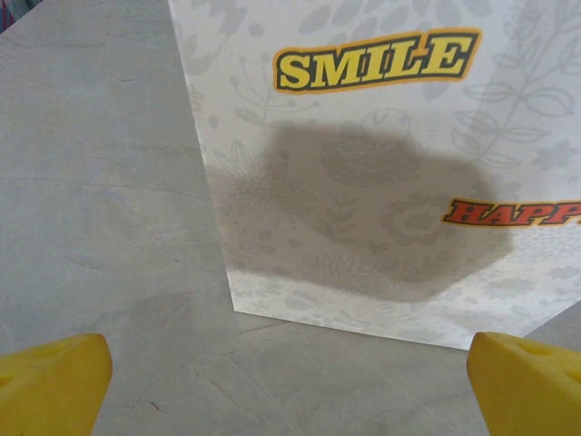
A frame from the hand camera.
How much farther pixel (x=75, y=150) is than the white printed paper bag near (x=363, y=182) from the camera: 0.136 m.
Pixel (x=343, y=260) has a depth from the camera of 0.104 m.
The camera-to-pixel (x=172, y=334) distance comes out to 0.147 m.
